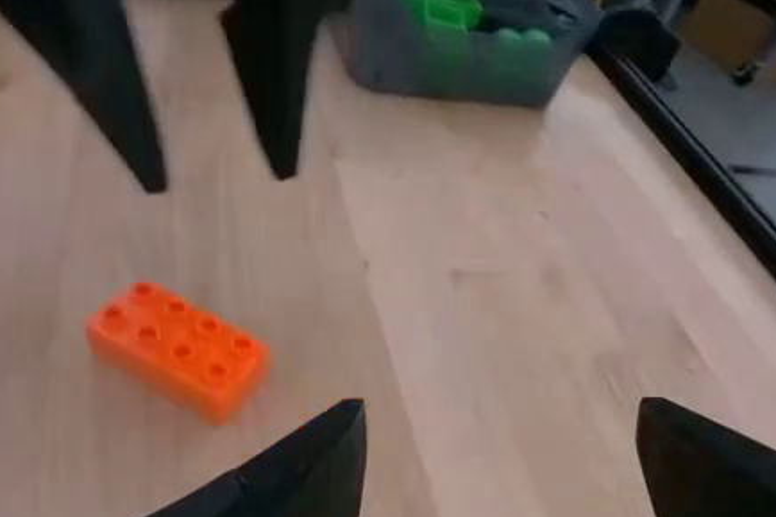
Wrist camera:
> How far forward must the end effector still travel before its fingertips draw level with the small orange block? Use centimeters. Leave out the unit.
11
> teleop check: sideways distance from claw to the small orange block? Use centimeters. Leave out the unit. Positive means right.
-10
